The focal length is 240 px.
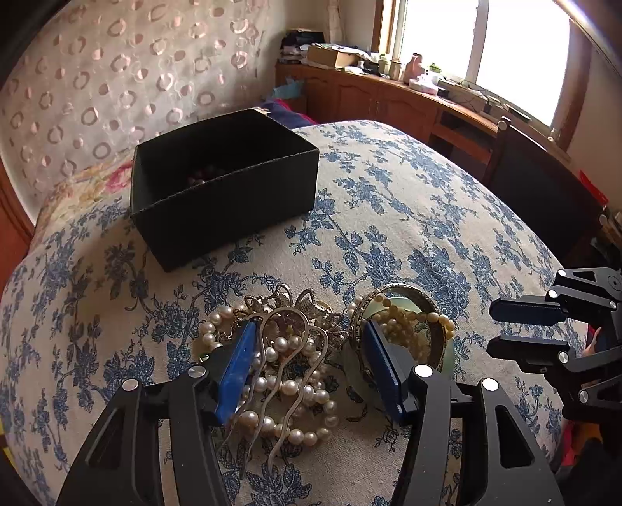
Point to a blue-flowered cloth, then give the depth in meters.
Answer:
[408, 218], 0.200 meters

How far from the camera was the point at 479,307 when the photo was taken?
148mm

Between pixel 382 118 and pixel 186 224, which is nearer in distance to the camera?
pixel 186 224

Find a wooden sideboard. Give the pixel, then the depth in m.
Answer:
(389, 93), 1.050 m

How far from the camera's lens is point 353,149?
10.87 inches

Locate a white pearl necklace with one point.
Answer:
(290, 387)

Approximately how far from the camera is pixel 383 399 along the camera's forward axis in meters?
0.075

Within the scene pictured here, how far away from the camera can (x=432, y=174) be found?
259mm

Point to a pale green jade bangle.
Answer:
(449, 361)

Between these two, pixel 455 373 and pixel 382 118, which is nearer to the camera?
pixel 455 373

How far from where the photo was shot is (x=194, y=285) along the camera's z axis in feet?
0.481

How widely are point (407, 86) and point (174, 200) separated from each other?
1.514 meters

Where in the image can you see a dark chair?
(544, 187)

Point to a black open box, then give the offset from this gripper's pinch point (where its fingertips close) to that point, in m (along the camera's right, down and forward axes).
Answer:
[222,187], offset (-0.052, -0.080, -0.002)

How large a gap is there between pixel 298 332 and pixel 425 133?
1.323m

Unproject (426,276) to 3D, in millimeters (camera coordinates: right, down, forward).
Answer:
(86, 8, 163)

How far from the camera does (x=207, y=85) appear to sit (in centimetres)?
137.0

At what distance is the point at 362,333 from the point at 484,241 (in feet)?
0.584

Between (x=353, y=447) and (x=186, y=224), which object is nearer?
(x=353, y=447)

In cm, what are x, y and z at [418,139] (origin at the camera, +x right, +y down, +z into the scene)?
(59.0, -69.0, 108.8)

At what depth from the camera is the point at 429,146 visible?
108.1cm

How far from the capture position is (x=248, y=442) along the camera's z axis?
93 mm

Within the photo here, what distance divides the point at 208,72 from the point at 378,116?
1.357 m
